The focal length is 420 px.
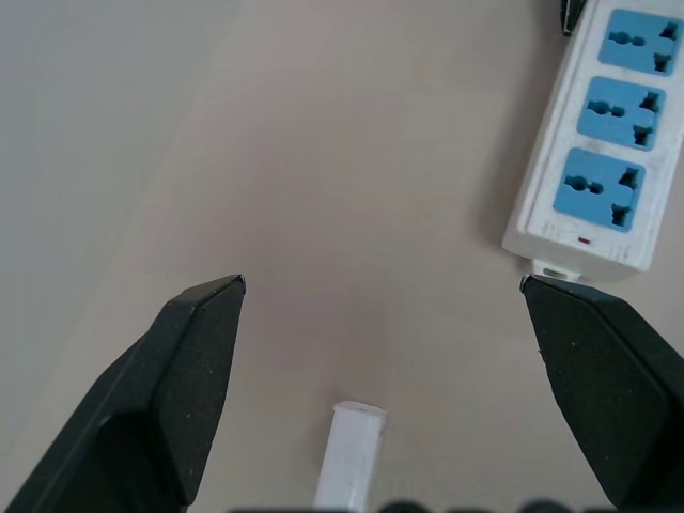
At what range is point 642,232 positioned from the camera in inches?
6.91

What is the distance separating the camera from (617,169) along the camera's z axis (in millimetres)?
183

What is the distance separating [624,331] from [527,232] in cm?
12.6

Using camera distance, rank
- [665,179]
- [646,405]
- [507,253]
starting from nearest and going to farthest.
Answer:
[646,405], [665,179], [507,253]

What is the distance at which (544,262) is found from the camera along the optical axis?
0.693 ft

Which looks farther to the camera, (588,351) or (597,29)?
(597,29)

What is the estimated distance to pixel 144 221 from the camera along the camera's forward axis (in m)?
0.285

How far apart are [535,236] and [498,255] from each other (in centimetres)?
4.3

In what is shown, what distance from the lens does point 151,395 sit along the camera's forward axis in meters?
0.058

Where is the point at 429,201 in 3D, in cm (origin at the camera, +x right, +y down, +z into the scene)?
(5.1, -3.3, 24.6)

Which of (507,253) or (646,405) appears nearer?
(646,405)

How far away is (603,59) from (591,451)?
0.195m

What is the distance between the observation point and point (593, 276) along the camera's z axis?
0.659ft

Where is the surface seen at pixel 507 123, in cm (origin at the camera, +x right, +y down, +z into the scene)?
(9.7, -7.9, 24.7)

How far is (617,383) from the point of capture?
69mm

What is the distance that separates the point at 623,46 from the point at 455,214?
111mm

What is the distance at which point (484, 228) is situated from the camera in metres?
0.235
